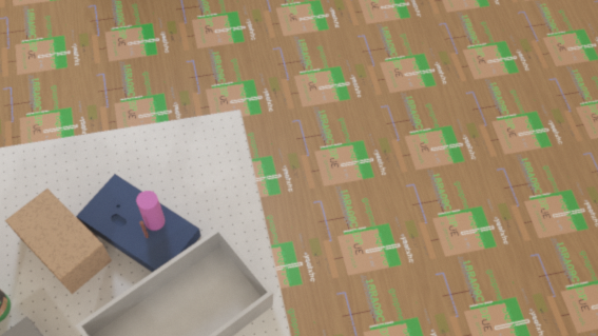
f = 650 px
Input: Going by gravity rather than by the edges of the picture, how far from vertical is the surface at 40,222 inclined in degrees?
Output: 90
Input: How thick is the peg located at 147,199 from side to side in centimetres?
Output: 3
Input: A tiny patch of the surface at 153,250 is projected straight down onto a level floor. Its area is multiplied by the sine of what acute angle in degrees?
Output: 90
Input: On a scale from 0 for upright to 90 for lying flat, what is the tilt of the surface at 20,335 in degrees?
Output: 90
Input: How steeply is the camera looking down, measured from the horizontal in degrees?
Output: 60
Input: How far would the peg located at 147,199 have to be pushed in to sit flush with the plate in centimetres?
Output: 7
